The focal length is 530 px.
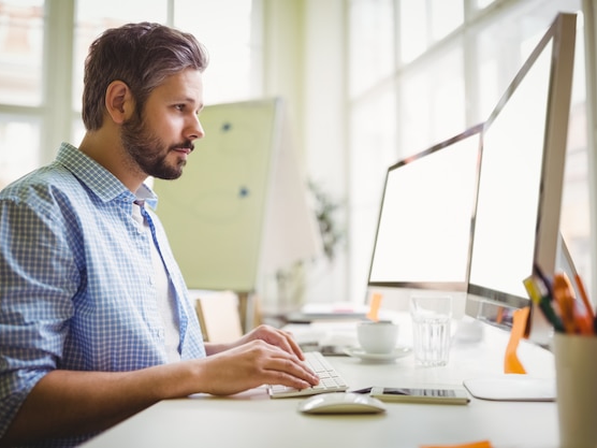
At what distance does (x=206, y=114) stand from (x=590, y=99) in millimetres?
1697

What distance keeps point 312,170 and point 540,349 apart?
3246 mm

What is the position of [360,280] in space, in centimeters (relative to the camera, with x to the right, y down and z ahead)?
(47, 43, 405)

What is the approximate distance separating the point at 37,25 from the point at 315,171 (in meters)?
2.31

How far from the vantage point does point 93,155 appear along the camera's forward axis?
41.9 inches

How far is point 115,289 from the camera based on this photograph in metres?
0.85

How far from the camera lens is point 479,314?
88cm

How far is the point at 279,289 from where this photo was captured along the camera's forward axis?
4128 millimetres

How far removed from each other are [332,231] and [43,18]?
2.60 metres

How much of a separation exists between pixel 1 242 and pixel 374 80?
135 inches

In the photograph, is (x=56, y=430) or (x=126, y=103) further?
(x=126, y=103)

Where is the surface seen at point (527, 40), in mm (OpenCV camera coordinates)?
(1029, -824, 2401)

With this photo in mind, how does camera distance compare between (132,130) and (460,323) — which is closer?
(132,130)

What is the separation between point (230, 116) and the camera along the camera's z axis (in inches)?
104

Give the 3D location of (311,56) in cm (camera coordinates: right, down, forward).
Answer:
(11, -135, 429)

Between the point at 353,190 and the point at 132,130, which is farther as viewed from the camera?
the point at 353,190

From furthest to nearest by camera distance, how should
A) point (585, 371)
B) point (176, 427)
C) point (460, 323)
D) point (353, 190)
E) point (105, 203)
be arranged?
point (353, 190) → point (460, 323) → point (105, 203) → point (176, 427) → point (585, 371)

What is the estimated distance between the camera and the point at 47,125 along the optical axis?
12.6ft

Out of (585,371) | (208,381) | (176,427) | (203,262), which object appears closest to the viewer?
(585,371)

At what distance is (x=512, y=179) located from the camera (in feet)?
2.58

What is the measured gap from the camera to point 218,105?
106 inches

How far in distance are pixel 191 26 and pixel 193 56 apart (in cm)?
334

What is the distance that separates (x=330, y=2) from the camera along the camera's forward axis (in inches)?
167
